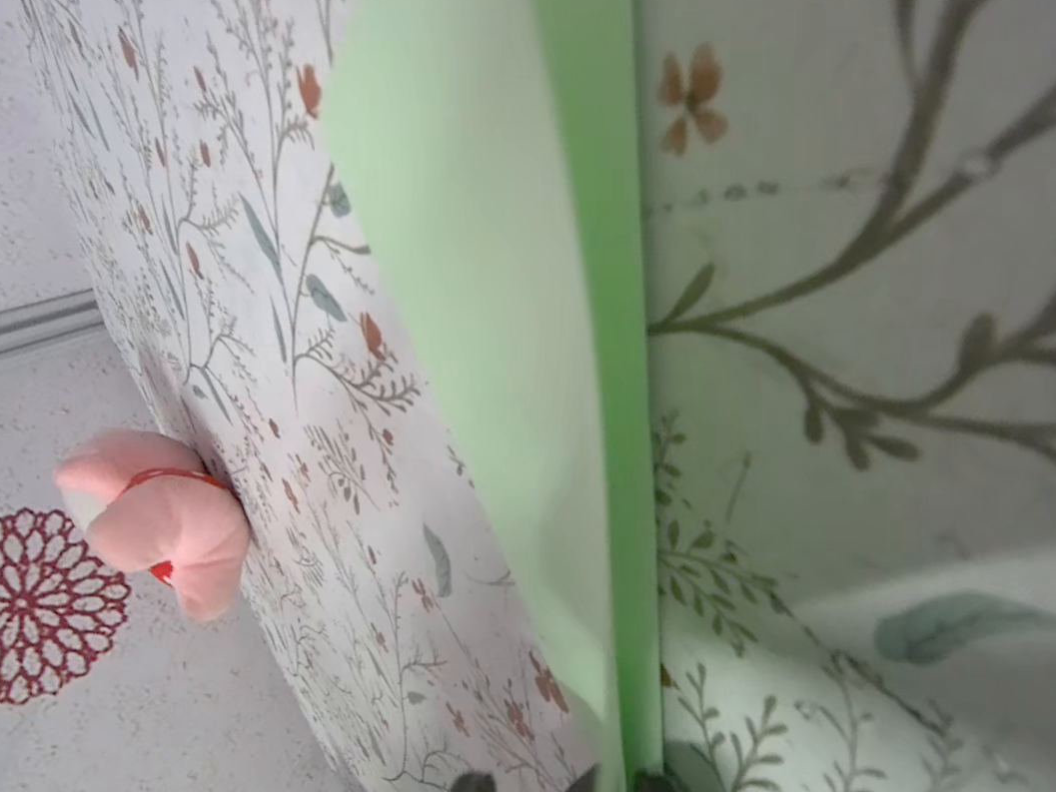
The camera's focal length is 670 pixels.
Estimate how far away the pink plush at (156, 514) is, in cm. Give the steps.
Actual size ≈ 13.5 cm
Edges: (86, 445), (235, 593)
Size in the image = √((235 - 86)² + (593 - 445)²) = 210 px
Depth = focal length · actual size / size in the image = 670 · 13.5 / 210 = 43.1 cm
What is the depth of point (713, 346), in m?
0.088
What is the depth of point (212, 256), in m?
0.260
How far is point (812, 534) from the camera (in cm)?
8.7
